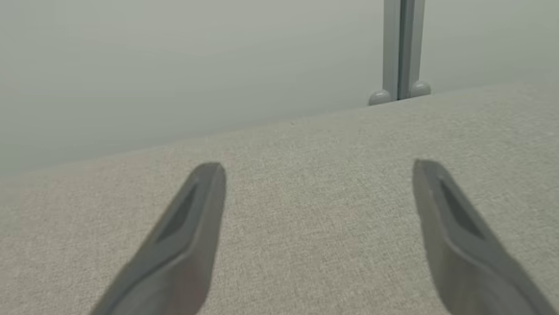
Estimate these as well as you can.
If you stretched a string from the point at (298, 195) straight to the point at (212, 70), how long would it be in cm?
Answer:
39.8 cm
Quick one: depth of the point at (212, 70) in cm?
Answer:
68.9 cm
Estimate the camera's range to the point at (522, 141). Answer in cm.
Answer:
36.3 cm
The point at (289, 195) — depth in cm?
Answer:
34.0 cm
